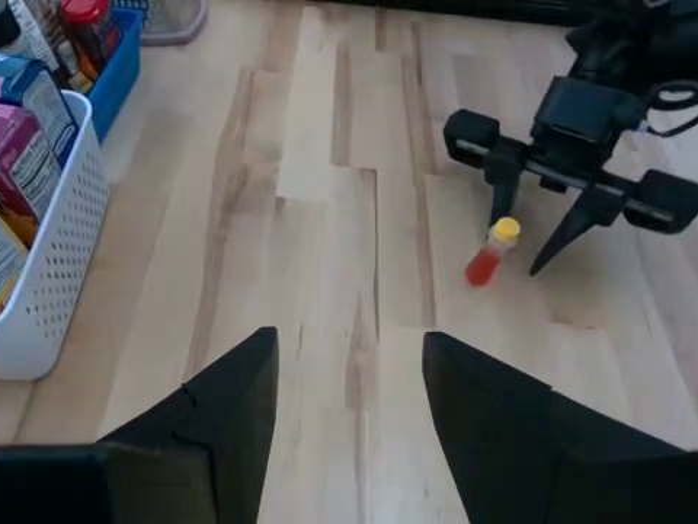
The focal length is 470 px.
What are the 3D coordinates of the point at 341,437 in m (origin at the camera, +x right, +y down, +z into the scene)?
(-0.005, 0.111, 0.298)

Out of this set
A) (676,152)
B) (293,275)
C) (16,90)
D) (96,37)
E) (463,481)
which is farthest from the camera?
(676,152)

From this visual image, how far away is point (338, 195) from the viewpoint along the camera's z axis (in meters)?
0.409

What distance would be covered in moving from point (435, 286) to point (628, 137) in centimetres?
29.3

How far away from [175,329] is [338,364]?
0.382ft

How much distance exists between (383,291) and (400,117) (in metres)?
0.205

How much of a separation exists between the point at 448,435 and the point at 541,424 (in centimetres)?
3.1

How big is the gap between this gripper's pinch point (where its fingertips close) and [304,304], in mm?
240

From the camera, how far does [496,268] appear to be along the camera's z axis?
15.27 inches

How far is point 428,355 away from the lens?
0.106 meters

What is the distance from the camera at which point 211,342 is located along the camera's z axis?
32.0cm

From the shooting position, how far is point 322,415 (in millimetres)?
304

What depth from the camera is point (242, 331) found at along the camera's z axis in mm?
328

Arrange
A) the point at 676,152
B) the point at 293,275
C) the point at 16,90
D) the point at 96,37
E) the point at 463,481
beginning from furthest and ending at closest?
the point at 676,152, the point at 96,37, the point at 293,275, the point at 16,90, the point at 463,481

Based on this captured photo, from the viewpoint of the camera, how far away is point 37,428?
273 mm

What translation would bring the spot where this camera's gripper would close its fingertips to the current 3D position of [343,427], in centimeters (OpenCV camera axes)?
(-0.4, 8.6, 19.2)

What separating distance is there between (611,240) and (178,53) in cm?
46.1

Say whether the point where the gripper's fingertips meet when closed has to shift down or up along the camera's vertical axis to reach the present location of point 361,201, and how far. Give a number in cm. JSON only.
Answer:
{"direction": "up", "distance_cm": 7.2}

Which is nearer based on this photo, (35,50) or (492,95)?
(35,50)

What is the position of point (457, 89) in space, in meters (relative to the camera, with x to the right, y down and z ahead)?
(0.114, -0.183, 0.513)

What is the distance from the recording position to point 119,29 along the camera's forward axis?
1.375ft

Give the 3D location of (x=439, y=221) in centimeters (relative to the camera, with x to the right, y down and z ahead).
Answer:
(7.6, -3.4, 40.8)

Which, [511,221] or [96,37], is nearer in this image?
[511,221]

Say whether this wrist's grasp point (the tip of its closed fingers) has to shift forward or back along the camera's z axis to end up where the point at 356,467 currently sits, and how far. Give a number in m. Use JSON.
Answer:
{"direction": "forward", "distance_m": 0.180}

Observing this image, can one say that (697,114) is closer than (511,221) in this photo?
No

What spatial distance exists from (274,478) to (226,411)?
241mm

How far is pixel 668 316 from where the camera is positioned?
384 millimetres
